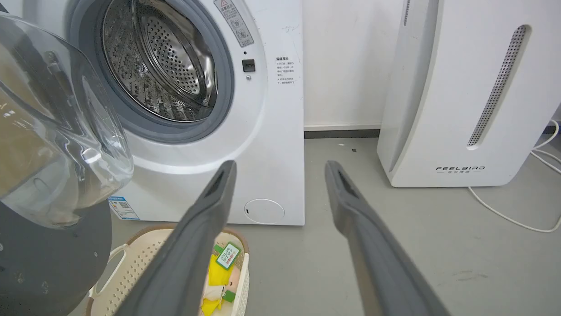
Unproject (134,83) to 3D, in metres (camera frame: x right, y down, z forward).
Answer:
(-0.457, -0.232, 0.678)

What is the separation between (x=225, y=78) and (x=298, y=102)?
0.145 meters

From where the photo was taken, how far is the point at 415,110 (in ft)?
2.014

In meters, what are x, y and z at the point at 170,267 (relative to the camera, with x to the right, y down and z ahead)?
(-0.031, 0.031, 0.062)

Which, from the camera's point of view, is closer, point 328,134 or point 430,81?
point 430,81

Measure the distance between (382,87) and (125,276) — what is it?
101.9 centimetres

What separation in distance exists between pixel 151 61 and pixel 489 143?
1084 millimetres

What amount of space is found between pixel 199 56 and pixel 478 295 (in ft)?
3.350

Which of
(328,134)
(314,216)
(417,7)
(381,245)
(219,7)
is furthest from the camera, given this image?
(328,134)

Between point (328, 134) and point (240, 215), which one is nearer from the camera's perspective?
point (240, 215)

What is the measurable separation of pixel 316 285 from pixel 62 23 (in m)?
0.771

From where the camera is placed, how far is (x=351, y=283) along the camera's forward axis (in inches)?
21.52

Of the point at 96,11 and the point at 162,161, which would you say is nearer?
the point at 96,11

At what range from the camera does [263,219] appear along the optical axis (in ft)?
2.127

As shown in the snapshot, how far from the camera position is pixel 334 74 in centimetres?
88.5

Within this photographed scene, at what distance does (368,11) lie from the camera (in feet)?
2.457

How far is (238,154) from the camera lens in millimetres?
509

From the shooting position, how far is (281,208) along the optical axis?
61.0 cm

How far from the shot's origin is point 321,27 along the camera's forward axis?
2.598 feet

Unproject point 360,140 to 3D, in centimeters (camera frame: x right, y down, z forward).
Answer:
(36.2, -8.0, 102.4)

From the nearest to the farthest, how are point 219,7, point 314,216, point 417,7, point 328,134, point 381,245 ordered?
point 381,245
point 219,7
point 417,7
point 314,216
point 328,134

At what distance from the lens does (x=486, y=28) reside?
44.8 cm

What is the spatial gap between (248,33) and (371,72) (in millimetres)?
653
